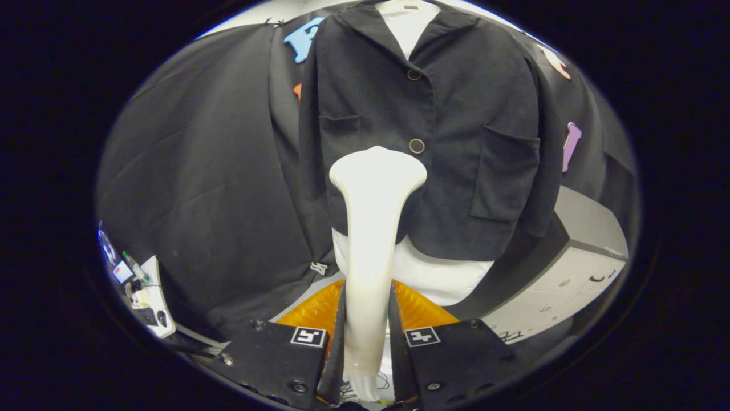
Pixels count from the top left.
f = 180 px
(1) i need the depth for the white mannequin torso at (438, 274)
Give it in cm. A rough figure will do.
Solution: That's 32 centimetres.
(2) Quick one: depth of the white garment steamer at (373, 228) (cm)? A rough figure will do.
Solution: I'd say 13 centimetres.
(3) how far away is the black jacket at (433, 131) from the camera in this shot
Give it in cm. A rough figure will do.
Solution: Approximately 21 centimetres.
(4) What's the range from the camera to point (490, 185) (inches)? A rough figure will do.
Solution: Point (490, 185) sits about 8 inches away.
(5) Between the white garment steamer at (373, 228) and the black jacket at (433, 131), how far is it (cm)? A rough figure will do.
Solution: Estimated: 17 centimetres.
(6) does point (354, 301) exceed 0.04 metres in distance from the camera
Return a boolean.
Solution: true
